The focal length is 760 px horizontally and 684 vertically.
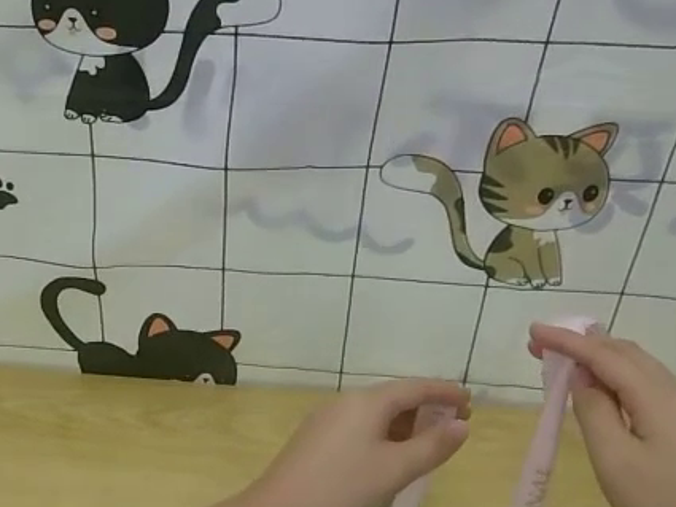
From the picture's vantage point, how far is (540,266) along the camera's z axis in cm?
69.8

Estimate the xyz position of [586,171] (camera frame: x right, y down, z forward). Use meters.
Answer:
(0.200, -0.074, 0.655)

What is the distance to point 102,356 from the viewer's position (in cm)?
73.8

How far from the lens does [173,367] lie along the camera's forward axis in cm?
74.6

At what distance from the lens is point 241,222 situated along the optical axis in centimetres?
66.7

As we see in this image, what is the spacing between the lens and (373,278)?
70.2cm

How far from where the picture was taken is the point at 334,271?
2.284ft

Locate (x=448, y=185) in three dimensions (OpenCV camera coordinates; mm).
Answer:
(90, -64, 658)

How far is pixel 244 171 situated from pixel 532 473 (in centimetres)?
35.9

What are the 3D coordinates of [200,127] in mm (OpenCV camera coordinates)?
(-113, -116, 612)

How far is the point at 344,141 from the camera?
62.5cm

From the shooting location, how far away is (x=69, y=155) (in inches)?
24.53

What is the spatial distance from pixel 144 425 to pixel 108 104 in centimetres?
32.8

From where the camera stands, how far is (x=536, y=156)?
648 millimetres

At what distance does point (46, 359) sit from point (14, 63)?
349mm
